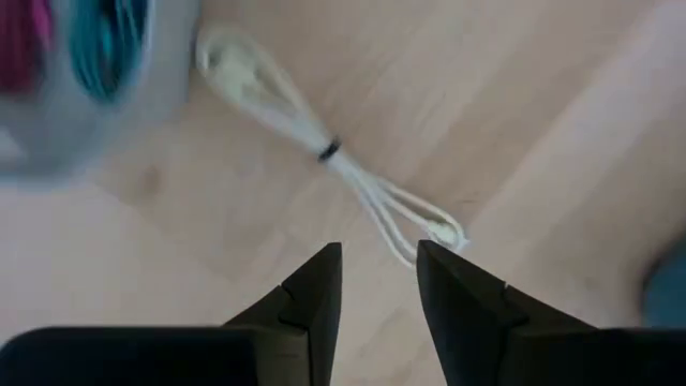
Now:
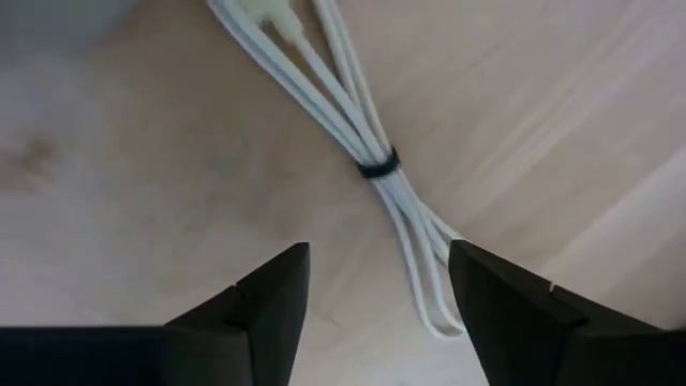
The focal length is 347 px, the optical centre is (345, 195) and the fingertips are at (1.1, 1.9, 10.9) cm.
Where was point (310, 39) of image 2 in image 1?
[268, 88]
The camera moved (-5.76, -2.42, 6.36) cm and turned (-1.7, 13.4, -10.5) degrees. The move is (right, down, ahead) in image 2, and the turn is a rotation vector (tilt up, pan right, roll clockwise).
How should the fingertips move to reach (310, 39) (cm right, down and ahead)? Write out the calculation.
Same point in image 1: (268, 88)
Lens distortion: small
Without the rotation = (268, 88) rotated by (1.7, -13.4, 10.5) degrees = (200, 47)
Disparity in x = 200 - 310 = -110 px
Pixels from centre = 200 - 345 = -145 px
Depth = (focal length * move right - pixels from centre * move ahead) / disparity = (347 * (-5.76) - (-145) * 6.36) / (-110) = (-1998.72 - (-922.2)) / (-110) = -1076.52 / (-110) = 9.8 cm
Right of the camera = (x - centre x) * depth / focal length = (310 - 345) * 9.8 / 347 = -1.0 cm
Down from the camera = (y - centre y) * depth / focal length = (39 - 195) * 9.8 / 347 = -4.4 cm
Offset = (right, down, depth) - fingertips = (-1.0, -4.4, 9.8) - (1.1, 1.9, 10.9) = (-2.1, -6.3, -1.1) cm
Between the fingers? no
